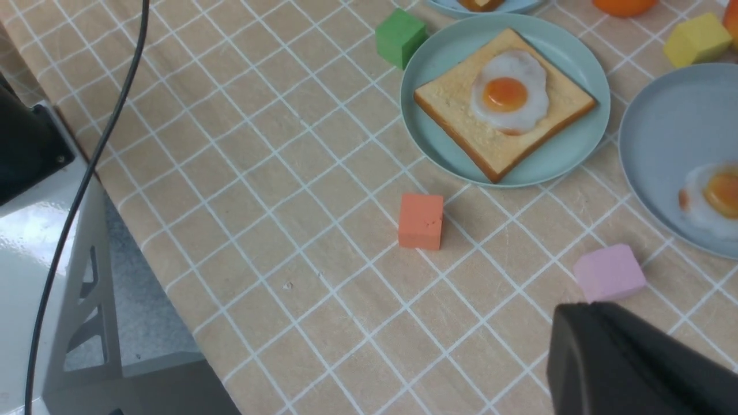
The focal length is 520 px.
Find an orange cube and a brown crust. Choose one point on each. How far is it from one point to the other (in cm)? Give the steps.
Orange cube: at (421, 206), depth ≈ 42.3 cm
Brown crust: at (493, 174), depth ≈ 45.0 cm
Difference in the image plane ≈ 6.9 cm
Depth difference = 45.0 − 42.3 = 2.7 cm
Total distance = √(difference in the image plane² + depth difference²) = √(6.9² + 2.7²) = 7.4 cm
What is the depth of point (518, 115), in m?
0.46
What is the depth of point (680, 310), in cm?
40.8
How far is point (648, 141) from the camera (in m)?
0.46
